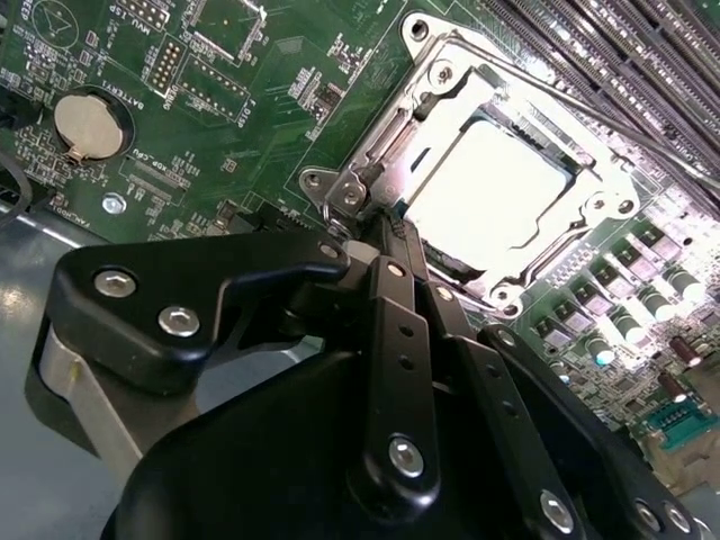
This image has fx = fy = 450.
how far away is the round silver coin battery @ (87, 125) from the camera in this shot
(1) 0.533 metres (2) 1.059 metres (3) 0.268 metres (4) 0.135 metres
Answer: 4
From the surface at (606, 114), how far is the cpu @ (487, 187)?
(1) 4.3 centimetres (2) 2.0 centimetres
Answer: 1
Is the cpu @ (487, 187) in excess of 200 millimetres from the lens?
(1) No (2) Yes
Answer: 1
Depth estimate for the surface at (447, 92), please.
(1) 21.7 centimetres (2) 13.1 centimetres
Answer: 2
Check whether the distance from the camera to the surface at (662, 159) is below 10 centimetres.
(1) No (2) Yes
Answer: 1
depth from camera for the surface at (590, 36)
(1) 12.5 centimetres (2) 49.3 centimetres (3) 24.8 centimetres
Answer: 1
